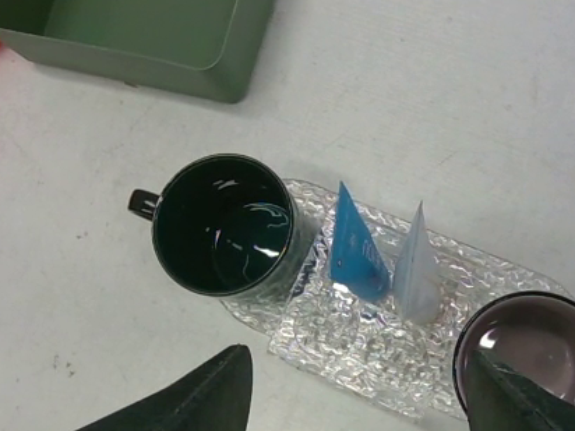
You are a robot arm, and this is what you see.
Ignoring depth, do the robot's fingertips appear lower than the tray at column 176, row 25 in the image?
Yes.
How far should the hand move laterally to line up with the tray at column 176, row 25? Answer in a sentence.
Lining my fingers up with the tray at column 176, row 25 takes a sideways move of 6.0 in left.
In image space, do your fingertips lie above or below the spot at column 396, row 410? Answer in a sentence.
The fingertips appear above the spot at column 396, row 410 in the shot.
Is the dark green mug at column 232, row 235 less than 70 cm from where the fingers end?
yes
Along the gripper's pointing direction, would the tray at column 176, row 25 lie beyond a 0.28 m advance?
yes
